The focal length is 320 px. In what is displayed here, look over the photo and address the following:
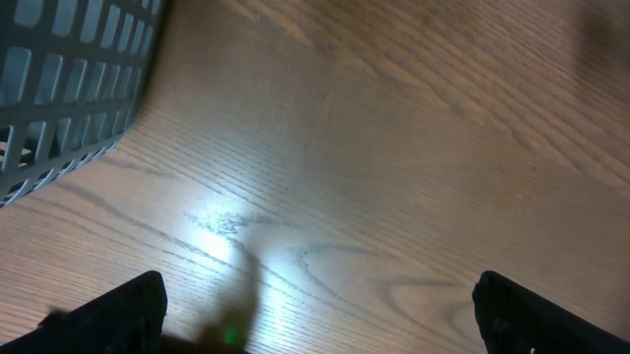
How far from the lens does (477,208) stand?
1.240 ft

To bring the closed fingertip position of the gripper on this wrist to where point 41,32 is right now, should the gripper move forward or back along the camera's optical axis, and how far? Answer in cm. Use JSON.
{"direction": "forward", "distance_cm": 4.8}

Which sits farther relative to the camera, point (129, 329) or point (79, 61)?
point (79, 61)

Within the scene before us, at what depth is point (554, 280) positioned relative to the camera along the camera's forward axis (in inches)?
16.07

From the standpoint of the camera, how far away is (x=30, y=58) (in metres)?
0.142

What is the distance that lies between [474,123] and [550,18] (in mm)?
131

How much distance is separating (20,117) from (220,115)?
7.55 inches

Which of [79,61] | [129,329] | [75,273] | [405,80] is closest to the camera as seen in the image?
[129,329]

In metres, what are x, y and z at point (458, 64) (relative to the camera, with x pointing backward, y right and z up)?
(-0.338, 0.149, 0.121)

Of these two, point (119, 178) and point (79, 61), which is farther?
point (119, 178)

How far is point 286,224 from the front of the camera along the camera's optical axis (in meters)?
0.366

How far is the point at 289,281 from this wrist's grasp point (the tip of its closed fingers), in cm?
30.3

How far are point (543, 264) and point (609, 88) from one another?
219 mm

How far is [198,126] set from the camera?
1.096ft

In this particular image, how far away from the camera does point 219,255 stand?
368 millimetres

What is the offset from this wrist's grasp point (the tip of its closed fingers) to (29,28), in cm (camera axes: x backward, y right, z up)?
(-4.0, -12.2, 9.8)

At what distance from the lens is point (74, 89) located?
186 mm

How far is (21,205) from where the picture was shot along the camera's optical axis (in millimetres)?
339

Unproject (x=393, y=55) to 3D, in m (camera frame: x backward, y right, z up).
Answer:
(-0.332, 0.079, 0.127)

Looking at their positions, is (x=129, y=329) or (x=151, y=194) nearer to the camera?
(x=129, y=329)

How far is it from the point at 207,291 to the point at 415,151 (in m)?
0.292

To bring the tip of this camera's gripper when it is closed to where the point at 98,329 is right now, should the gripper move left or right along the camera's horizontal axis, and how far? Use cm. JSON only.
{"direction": "left", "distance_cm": 4.8}

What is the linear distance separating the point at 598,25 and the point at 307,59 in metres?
0.313

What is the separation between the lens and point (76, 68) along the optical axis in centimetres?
17.9

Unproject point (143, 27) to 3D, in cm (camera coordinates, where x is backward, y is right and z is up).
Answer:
(-24.9, -13.7, 11.9)

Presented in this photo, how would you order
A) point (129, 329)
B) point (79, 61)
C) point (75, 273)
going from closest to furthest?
point (129, 329)
point (79, 61)
point (75, 273)
